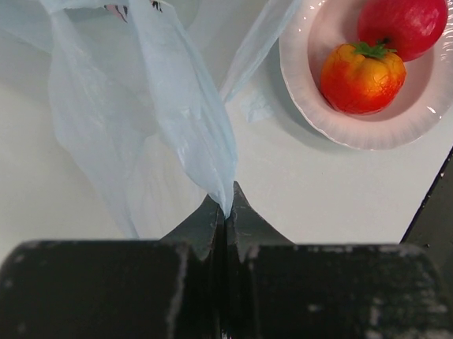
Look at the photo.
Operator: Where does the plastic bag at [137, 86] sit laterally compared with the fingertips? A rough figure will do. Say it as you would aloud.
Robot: left: nine centimetres
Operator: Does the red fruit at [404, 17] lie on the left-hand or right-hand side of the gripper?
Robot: right
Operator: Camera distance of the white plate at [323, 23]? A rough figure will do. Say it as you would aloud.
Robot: thirty-three centimetres
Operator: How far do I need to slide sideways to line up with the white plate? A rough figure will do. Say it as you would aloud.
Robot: right: ten centimetres
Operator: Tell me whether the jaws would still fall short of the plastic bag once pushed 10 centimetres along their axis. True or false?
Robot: true
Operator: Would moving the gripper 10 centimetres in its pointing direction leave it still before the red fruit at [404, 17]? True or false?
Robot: true
